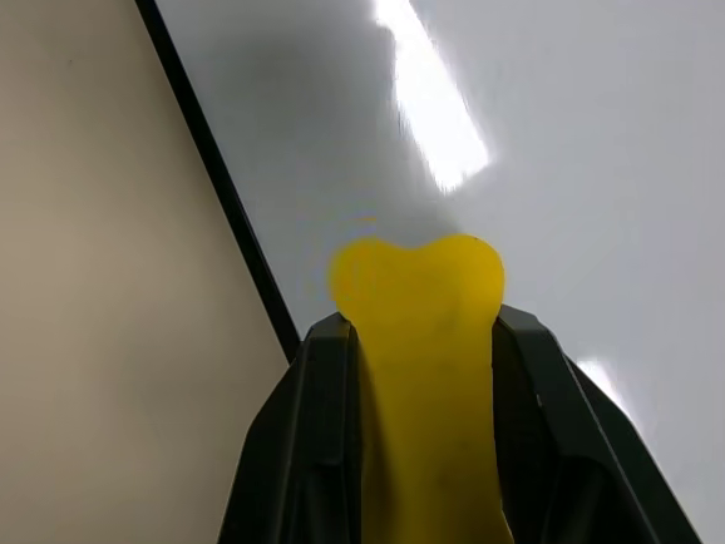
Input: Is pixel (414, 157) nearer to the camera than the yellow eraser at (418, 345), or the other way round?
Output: The yellow eraser at (418, 345).
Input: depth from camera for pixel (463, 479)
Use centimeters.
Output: 8.0 cm.
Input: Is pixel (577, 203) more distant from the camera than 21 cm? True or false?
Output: False.
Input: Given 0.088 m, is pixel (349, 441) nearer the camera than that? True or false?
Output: True.
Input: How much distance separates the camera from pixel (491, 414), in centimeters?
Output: 8.2 cm.
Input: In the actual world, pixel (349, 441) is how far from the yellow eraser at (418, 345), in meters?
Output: 0.025 m.
